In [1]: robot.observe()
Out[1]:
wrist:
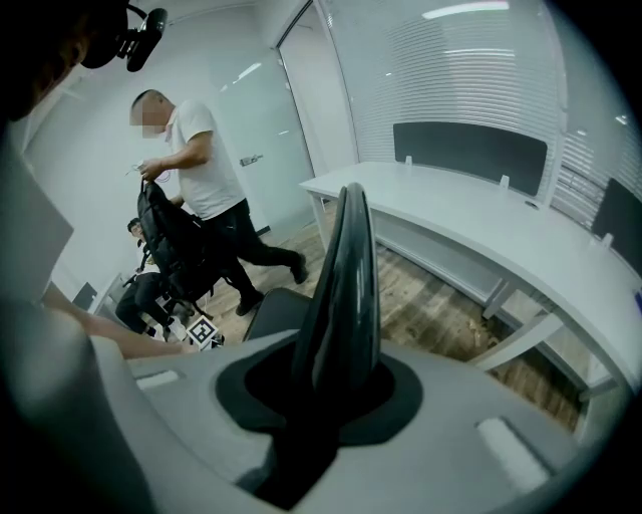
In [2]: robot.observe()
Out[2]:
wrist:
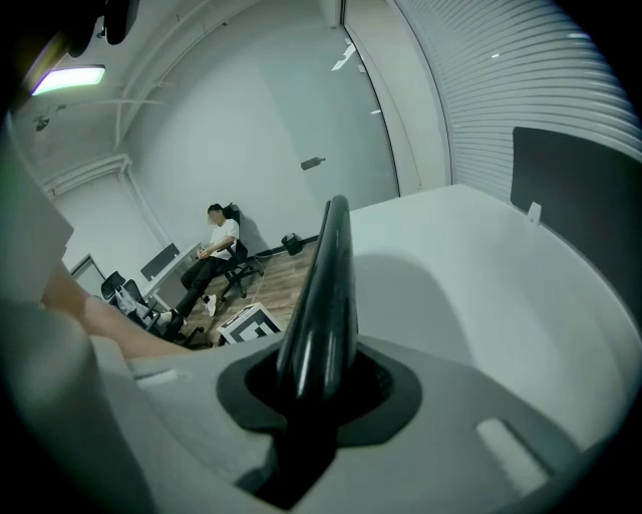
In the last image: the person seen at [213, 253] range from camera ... 60.2 in
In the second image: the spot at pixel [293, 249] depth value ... 82.6 in
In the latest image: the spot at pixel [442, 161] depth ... 23.3 in
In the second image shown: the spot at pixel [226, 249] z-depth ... 62.0 in
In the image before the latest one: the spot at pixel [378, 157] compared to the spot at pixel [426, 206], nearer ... the spot at pixel [426, 206]
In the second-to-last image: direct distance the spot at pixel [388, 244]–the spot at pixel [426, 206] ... 39.6 in
